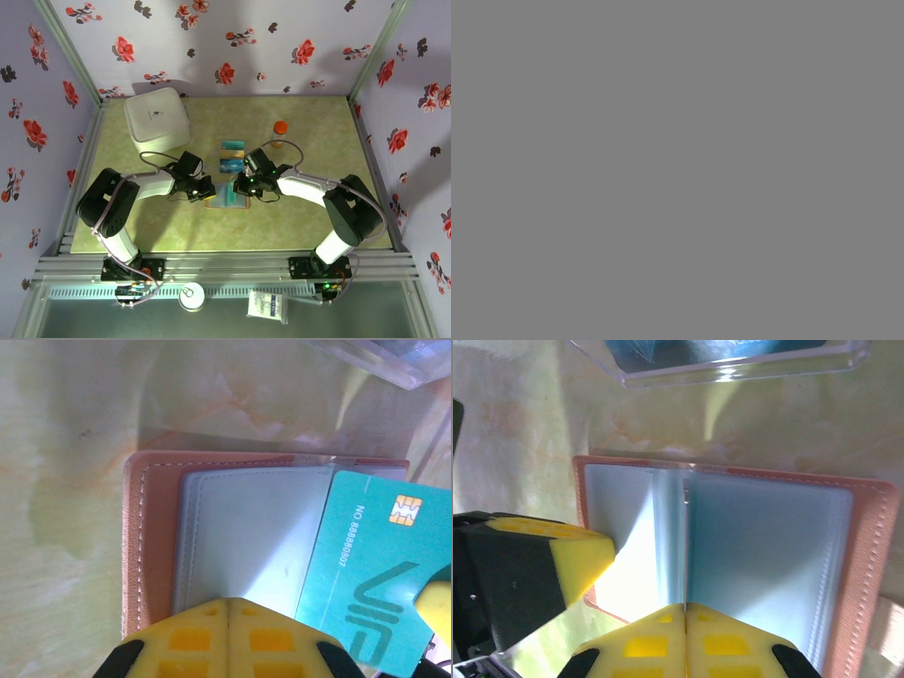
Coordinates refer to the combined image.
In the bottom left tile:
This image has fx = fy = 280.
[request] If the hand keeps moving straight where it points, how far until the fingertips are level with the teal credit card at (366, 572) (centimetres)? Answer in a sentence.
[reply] The forward offset of the teal credit card at (366, 572) from the gripper's fingertips along the approach axis is 1.8 centimetres.
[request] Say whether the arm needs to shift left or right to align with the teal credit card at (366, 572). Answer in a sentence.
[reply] Compared with the jaws, the teal credit card at (366, 572) is off to the right.
